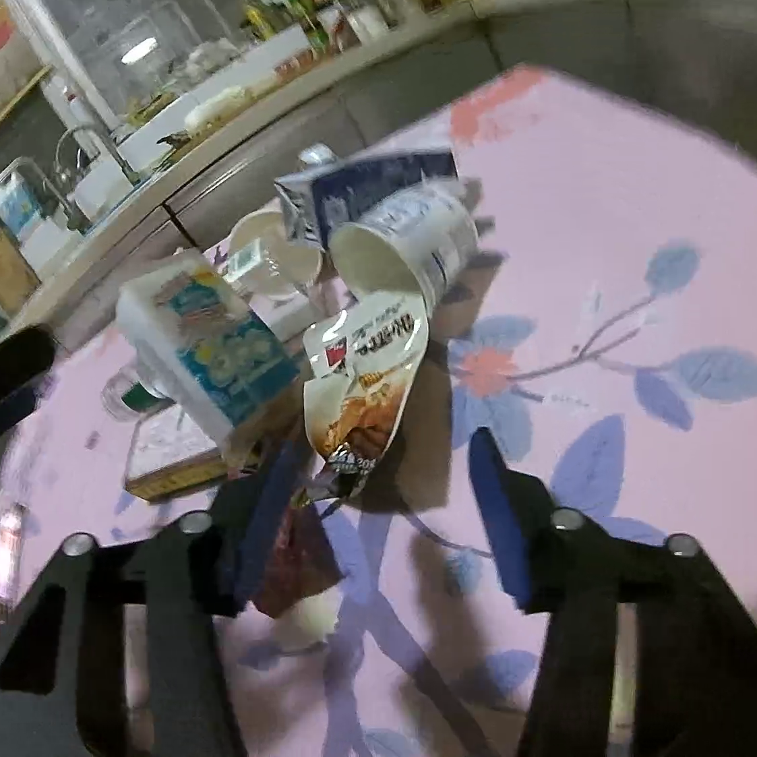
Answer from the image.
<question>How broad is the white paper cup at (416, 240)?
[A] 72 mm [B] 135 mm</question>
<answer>A</answer>
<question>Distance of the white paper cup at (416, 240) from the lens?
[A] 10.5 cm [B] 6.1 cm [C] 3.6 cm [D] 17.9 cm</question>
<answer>D</answer>
